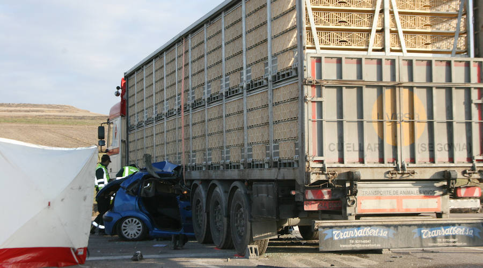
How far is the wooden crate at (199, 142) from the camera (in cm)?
1273.4
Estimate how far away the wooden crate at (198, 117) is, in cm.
1275.8
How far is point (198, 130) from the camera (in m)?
12.734
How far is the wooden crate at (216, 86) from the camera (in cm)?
1175.8
